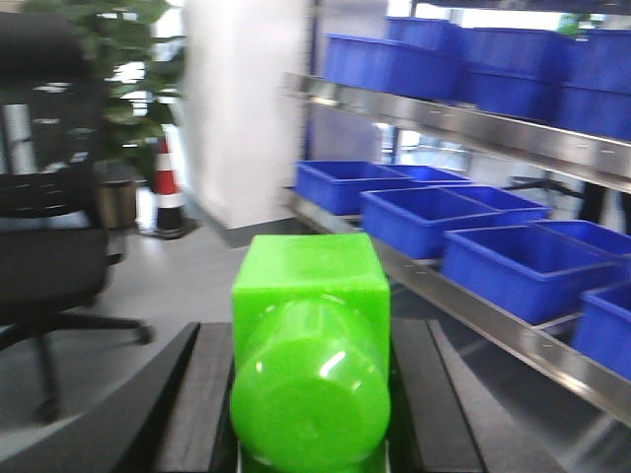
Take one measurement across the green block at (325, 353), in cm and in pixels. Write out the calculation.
True size ~ 2.9 cm
Edges: (234, 353), (389, 353)
Size in the image = 389 - 234 = 155 px
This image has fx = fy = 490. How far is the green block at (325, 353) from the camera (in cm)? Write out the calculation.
Distance = focal length * true size / size in the image = 490 * 2.9 / 155 = 9.2 cm
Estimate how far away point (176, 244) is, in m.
2.707
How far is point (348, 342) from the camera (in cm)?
8.3
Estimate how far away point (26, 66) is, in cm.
154.8
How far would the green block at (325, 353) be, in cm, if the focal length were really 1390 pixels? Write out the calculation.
Distance = focal length * true size / size in the image = 1390 * 2.9 / 155 = 26.0 cm
